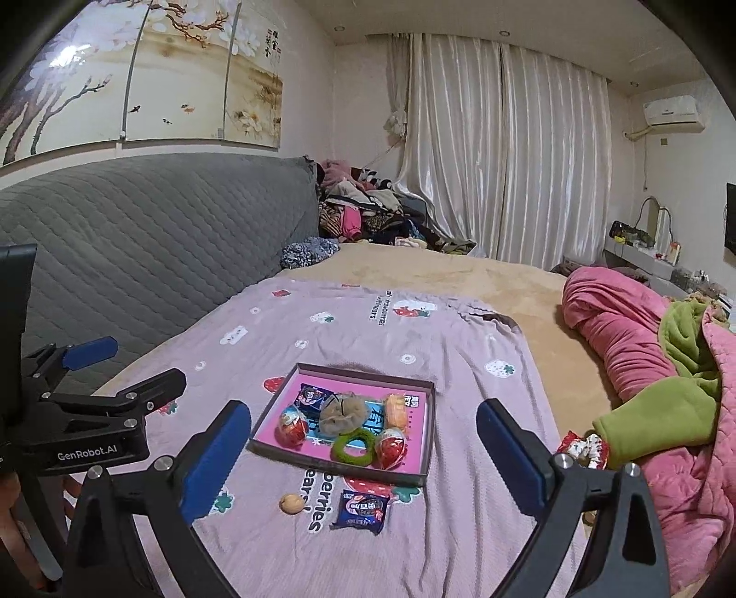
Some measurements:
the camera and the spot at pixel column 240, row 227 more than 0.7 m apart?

yes

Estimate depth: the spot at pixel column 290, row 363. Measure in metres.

0.654 m.

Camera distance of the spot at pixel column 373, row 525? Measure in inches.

Looks like 12.0 in.

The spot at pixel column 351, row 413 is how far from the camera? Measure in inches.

About 18.6 in.

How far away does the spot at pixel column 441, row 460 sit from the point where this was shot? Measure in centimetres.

Somewhere near 41.6 cm.

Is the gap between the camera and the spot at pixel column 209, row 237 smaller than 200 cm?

yes

